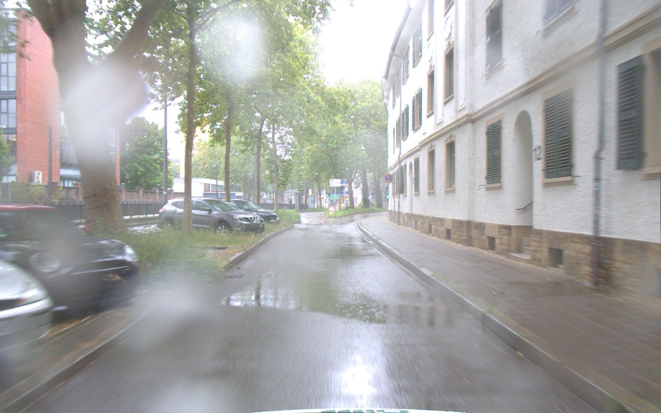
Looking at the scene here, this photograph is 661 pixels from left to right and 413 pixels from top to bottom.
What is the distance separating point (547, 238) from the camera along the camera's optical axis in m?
11.2

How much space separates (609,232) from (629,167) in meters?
1.27

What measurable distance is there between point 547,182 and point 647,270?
3.66 m

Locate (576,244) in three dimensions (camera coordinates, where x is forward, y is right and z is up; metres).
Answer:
(10.00, 4.32, -0.71)

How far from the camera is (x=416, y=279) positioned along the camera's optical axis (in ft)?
38.0

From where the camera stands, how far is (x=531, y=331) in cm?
639

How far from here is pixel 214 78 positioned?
2819 cm

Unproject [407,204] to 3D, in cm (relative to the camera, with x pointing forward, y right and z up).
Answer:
(3015, 389, -7)

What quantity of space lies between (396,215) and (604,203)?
2677 centimetres

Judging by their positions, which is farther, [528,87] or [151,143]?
[151,143]

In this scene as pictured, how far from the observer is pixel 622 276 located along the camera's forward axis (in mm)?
8438

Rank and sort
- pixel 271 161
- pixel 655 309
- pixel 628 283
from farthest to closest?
pixel 271 161 > pixel 628 283 > pixel 655 309

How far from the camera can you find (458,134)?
1822 centimetres

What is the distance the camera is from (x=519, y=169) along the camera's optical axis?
13291 millimetres

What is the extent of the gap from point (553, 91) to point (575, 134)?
4.55 feet

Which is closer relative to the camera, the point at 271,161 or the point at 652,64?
the point at 652,64

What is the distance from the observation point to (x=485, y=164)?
1573 centimetres

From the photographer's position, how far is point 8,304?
4516mm

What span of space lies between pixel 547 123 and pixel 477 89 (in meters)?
5.35

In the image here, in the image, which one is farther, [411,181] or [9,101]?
[9,101]

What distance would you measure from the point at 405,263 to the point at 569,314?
7087mm

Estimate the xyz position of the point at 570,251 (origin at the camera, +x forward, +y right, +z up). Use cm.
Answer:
(1029, 434, -85)

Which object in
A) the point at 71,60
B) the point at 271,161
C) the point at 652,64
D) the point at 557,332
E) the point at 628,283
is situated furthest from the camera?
the point at 271,161
